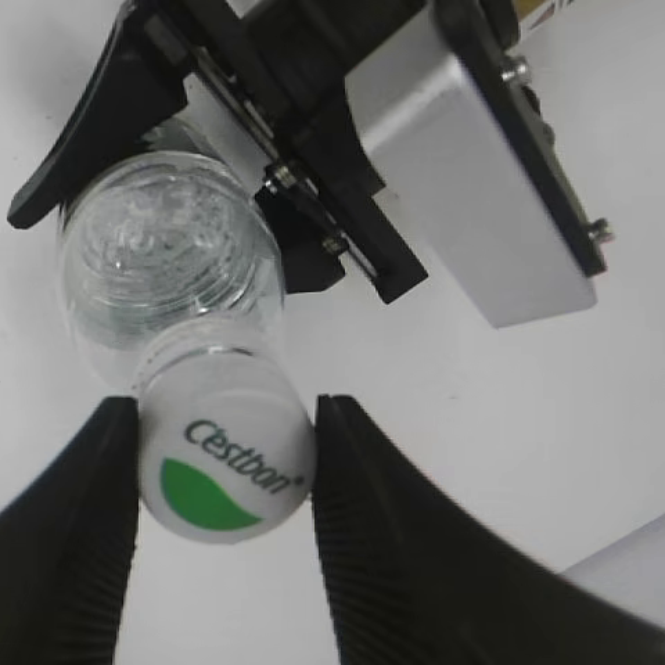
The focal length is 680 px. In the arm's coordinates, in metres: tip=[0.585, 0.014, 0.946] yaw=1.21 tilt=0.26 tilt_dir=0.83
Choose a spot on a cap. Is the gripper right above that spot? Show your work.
Cap: at (225, 464)
Going straight down, the gripper lands at: (229, 449)
Offset right in the image ≈ -0.002 m
Offset up in the image ≈ -0.001 m
Image right, in the arm's axes = (cos(yaw), sin(yaw)) = (cos(1.21), sin(1.21)) = (0.353, 0.936)
Image up, in the arm's axes = (-sin(yaw), cos(yaw)) = (-0.936, 0.353)
Move = offset right × image right + offset up × image up = -0.002 × (0.353, 0.936) + (-0.001) × (-0.936, 0.353) = (0.000, -0.002) m
Target = tip + move = (0.585, 0.014) + (0.000, -0.002) = (0.585, 0.012) m
Length of the move = √(0.000² + (-0.002)²) = 0.002 m
Lined up (within 0.02 m)? 0.002 < 0.02, so yes
